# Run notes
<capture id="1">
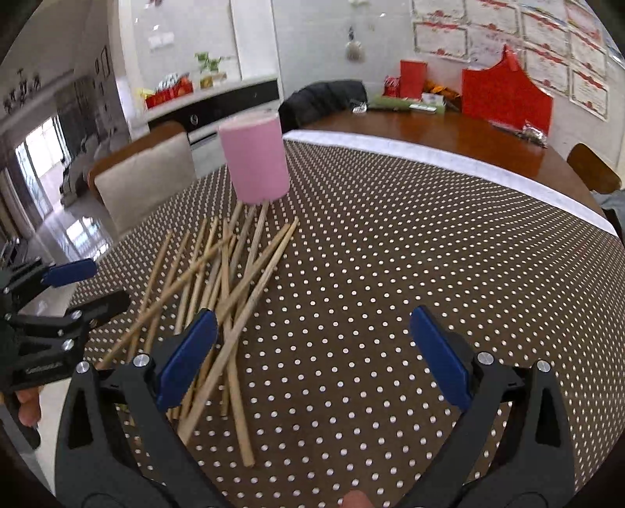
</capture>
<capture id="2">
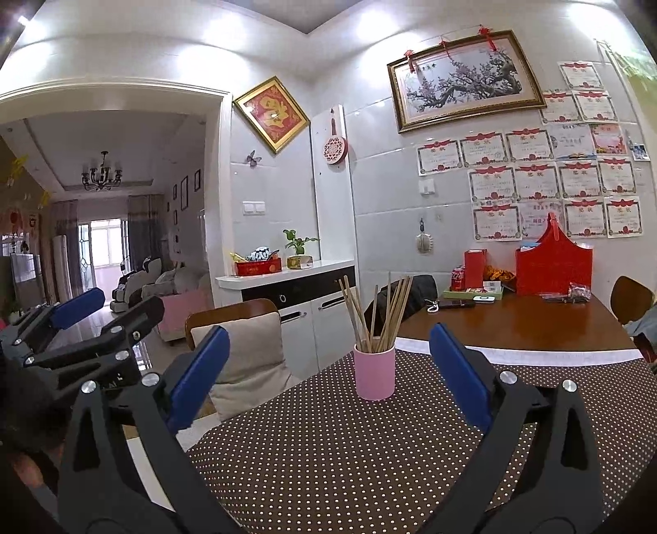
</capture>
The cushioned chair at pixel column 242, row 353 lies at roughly 93 cm from the camera.
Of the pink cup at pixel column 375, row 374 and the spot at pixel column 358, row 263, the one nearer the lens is the pink cup at pixel column 375, row 374.
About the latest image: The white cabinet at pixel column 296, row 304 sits 143 cm from the camera.
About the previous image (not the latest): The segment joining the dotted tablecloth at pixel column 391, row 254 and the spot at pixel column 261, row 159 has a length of 19 cm.
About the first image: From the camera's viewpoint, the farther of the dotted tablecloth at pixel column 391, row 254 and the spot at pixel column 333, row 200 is the spot at pixel column 333, row 200.
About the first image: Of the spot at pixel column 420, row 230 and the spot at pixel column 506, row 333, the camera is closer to the spot at pixel column 506, row 333.
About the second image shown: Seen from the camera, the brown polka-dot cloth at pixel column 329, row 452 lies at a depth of 30 cm.
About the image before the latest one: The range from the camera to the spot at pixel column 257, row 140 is 26 cm.
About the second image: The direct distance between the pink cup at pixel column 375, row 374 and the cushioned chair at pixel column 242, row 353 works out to 68 cm.
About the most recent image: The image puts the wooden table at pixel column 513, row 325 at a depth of 66 cm.
